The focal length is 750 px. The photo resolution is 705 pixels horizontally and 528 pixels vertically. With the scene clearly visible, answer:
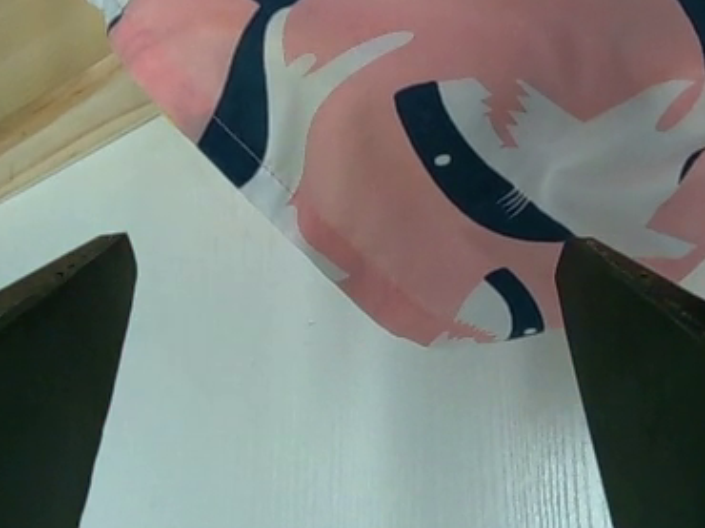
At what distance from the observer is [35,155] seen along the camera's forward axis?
446mm

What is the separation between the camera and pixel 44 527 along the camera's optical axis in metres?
0.114

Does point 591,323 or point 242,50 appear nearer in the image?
point 591,323

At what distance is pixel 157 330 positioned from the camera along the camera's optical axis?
43.9 cm

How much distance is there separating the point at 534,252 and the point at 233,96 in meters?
0.098

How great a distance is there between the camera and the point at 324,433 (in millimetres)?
379

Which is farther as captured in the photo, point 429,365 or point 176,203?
point 176,203

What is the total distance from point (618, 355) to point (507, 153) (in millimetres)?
98

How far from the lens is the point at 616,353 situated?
125 millimetres

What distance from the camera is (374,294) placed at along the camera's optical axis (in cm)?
20.9

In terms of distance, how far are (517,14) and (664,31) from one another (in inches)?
1.66

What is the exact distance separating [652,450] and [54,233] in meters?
0.437

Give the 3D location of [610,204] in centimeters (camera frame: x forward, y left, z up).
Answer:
(21.3, -7.3, 1.7)

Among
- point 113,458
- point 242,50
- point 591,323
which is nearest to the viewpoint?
point 591,323

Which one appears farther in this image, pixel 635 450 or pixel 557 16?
pixel 557 16

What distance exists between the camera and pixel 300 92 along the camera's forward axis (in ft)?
0.621

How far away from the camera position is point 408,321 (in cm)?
21.4

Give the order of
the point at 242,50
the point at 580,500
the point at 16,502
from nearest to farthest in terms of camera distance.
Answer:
the point at 16,502
the point at 242,50
the point at 580,500

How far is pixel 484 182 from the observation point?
212 millimetres

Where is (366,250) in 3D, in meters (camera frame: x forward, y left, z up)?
(0.204, -0.004, 0.004)

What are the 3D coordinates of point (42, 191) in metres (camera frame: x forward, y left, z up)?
(0.478, 0.202, 0.048)

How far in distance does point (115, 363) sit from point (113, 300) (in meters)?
0.013

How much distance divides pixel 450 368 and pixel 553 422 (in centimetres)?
5.3
